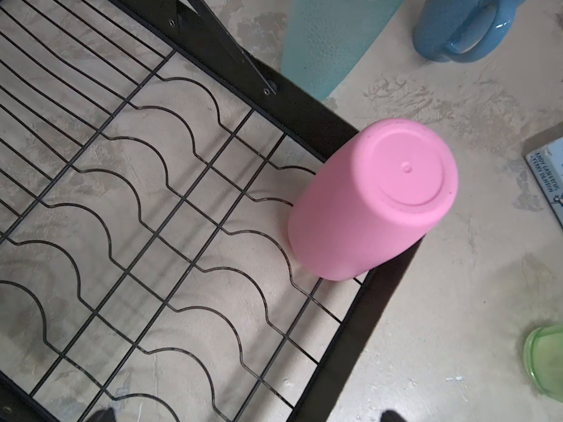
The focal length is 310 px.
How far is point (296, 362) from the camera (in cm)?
24.6
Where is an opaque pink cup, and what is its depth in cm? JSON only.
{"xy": [378, 195], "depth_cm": 15.7}
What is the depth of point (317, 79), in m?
0.287
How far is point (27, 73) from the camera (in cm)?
26.8
